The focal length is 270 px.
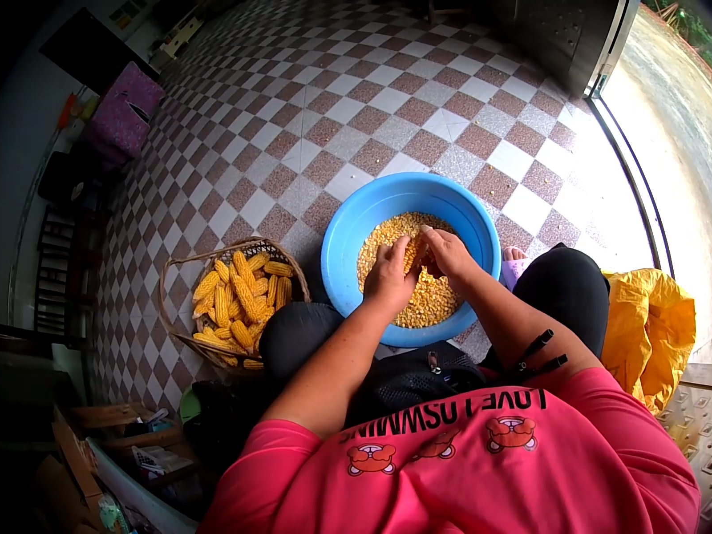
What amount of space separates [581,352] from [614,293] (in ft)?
1.234

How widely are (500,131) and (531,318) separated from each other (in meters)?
0.829

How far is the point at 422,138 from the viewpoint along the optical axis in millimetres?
904

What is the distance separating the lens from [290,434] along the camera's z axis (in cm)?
25.0

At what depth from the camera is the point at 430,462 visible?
16.3 centimetres

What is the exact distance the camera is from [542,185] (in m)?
0.738

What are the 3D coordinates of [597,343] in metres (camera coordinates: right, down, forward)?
(0.333, 0.104, 0.256)

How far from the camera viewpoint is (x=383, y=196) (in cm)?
72.5

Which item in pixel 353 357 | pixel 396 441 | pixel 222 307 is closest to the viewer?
pixel 396 441

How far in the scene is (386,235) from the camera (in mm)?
821

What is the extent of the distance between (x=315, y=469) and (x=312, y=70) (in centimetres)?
157.0

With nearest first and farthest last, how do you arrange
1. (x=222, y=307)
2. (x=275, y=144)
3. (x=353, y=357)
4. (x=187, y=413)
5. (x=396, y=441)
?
(x=396, y=441)
(x=353, y=357)
(x=187, y=413)
(x=222, y=307)
(x=275, y=144)

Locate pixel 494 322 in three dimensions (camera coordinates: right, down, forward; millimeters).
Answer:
(184, 73, 325)

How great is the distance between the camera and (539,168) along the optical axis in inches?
29.51

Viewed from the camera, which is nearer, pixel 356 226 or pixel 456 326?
pixel 456 326

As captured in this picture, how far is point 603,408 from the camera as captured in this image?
137 mm

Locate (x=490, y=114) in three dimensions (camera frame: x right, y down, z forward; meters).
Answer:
(0.505, -0.593, 0.837)

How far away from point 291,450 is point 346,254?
61.3cm

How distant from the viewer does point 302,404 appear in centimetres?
30.2

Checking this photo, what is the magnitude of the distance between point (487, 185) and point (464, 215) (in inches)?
9.37

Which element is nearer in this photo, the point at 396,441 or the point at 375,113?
the point at 396,441

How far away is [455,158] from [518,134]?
0.288m

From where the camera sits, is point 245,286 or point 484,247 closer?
point 484,247
